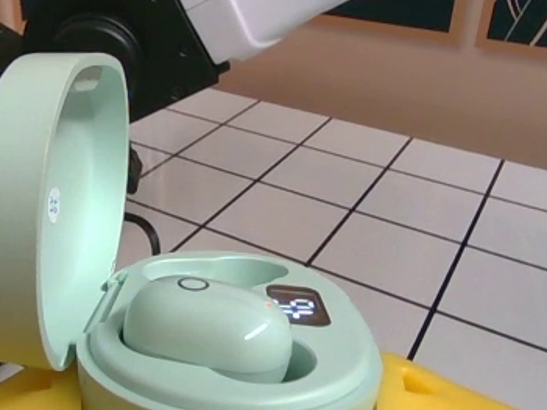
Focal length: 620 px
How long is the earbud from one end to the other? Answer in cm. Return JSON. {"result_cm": 2.0}
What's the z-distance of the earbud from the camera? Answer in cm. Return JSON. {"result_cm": 7.1}
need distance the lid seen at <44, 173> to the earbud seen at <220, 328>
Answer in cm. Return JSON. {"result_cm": 2.7}
